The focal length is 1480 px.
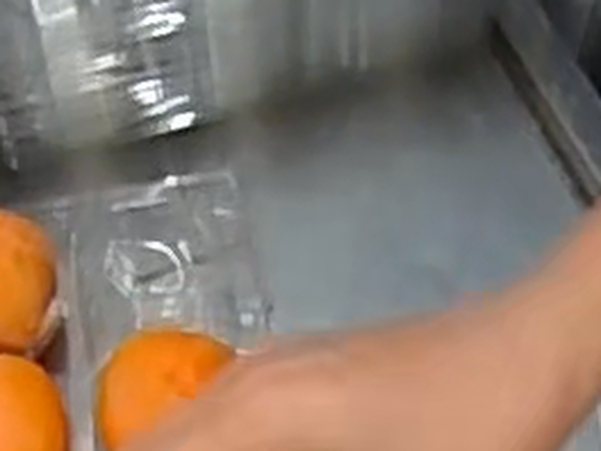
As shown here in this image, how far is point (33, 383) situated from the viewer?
492mm

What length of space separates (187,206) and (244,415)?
0.715 ft

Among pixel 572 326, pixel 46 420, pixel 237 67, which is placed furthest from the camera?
pixel 237 67

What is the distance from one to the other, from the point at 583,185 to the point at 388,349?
0.756 ft

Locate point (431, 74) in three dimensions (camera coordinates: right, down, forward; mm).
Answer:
(53, -61, 602)

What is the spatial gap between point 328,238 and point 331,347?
0.214 metres

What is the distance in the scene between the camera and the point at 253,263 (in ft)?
1.859

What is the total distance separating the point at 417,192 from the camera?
59.0 centimetres

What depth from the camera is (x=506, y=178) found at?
0.593m

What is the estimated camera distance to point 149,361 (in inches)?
19.42

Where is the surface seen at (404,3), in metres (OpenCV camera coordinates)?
(0.040, -0.085, 0.575)

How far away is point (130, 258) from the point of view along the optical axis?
1.851 ft

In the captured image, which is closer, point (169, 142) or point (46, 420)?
point (46, 420)

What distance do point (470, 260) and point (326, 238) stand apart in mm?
56

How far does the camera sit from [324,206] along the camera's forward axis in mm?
582

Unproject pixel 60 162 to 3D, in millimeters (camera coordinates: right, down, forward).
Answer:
(-96, -25, 590)

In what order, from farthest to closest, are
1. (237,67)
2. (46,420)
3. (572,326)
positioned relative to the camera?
(237,67) → (46,420) → (572,326)

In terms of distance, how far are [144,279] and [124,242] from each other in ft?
0.053

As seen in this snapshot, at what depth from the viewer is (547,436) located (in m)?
0.363

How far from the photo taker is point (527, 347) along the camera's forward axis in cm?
36.3

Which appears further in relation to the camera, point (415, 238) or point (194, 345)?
point (415, 238)

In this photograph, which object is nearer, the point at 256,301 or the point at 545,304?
the point at 545,304
